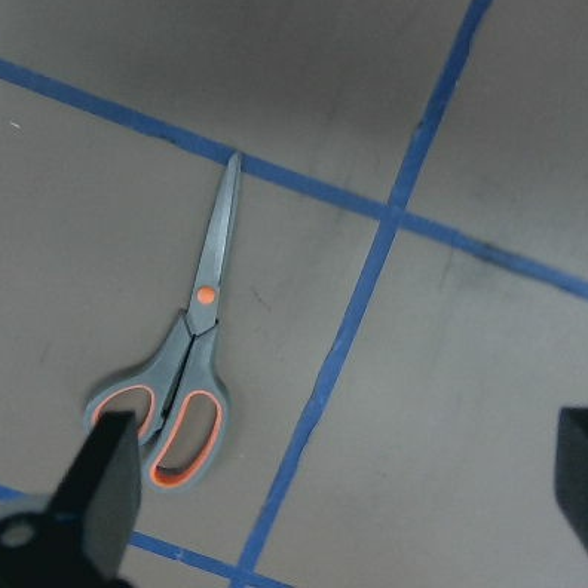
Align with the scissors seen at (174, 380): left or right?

left

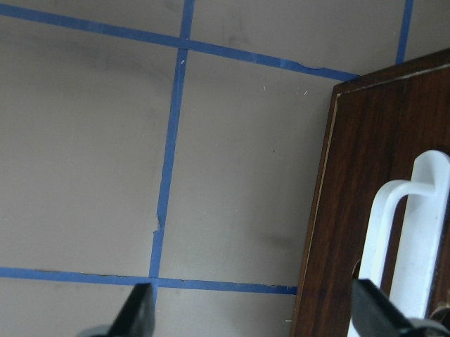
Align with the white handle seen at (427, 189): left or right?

right

